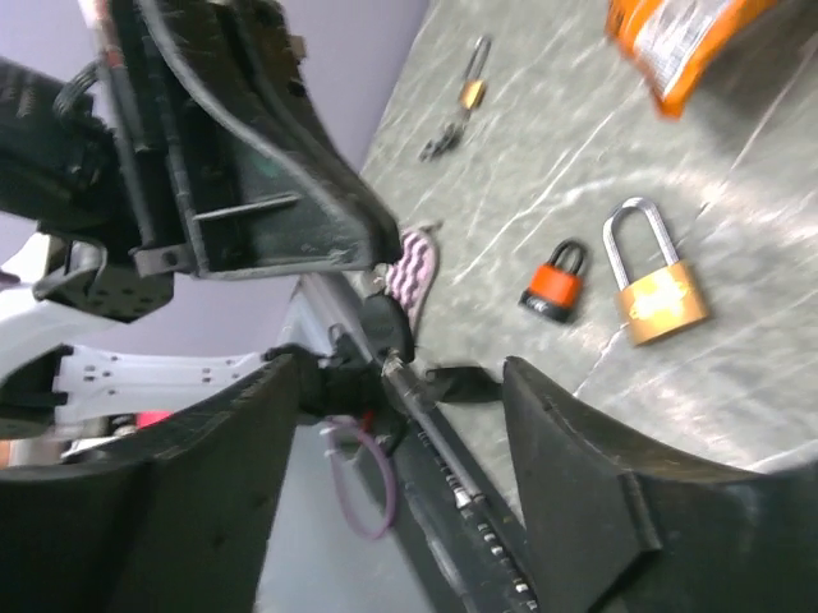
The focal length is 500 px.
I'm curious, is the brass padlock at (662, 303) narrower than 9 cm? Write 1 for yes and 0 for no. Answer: 1
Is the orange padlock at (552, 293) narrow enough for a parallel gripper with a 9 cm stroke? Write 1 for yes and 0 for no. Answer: 1
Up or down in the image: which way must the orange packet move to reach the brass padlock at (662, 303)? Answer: down
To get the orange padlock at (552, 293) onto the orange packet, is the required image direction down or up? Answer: up
